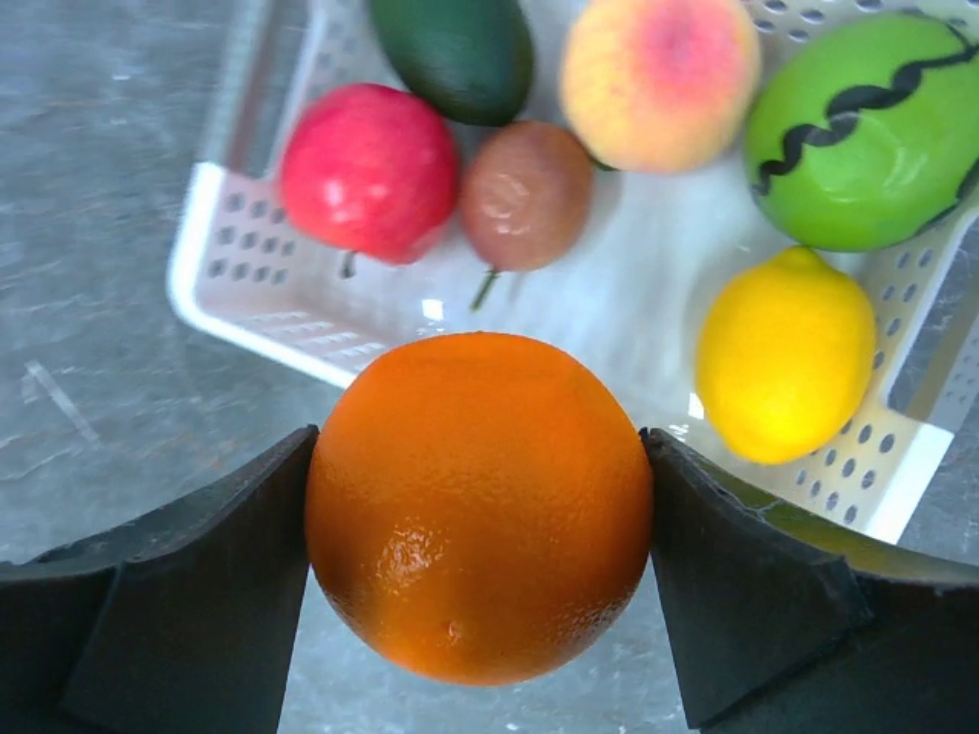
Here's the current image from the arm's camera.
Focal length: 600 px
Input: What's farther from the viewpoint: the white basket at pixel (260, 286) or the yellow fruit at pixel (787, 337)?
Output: The white basket
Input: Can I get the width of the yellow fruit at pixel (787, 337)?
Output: Approximately 2.6 inches
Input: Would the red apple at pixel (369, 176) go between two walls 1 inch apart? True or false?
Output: False
